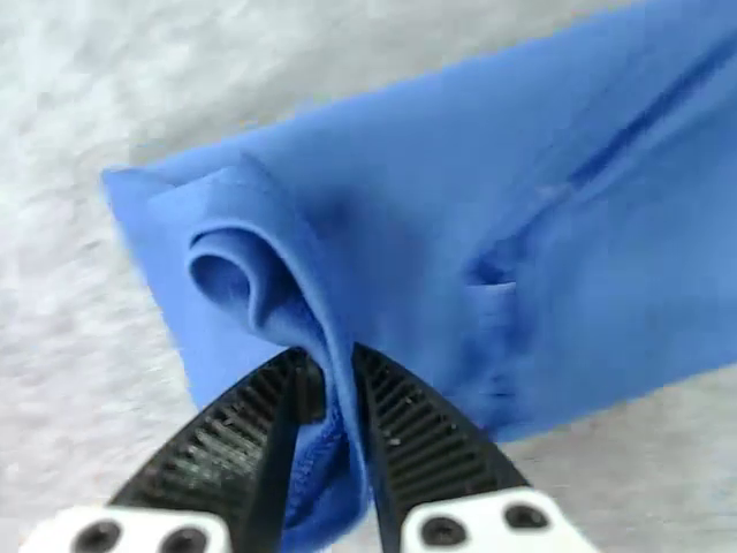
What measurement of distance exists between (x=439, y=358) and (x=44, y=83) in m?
0.144

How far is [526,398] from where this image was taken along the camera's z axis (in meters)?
0.178

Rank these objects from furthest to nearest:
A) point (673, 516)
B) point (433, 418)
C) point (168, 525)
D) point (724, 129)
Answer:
point (673, 516) > point (724, 129) > point (433, 418) > point (168, 525)

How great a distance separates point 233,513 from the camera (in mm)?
78

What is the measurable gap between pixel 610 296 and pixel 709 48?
0.243 ft

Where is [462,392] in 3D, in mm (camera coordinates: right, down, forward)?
(33, 39, 177)

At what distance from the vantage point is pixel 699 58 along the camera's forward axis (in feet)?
0.457

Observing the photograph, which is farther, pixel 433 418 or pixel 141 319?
pixel 141 319

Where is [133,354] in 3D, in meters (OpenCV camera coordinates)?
(-0.082, 0.027, 0.183)

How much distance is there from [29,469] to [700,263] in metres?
0.251

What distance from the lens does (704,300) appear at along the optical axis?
0.551 ft

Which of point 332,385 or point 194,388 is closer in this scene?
point 332,385

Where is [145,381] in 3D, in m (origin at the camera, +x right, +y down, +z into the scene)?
(-0.079, 0.038, 0.187)

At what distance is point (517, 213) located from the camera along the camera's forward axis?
0.511ft

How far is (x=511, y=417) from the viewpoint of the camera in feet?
0.592

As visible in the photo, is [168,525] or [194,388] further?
[194,388]

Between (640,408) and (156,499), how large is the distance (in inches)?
6.97

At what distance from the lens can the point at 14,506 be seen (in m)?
0.208

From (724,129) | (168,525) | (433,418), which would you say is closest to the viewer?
(168,525)

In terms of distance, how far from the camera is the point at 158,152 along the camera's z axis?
15.7 centimetres

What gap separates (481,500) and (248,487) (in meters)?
0.036

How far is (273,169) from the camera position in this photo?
14.8cm

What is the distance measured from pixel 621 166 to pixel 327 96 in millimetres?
87
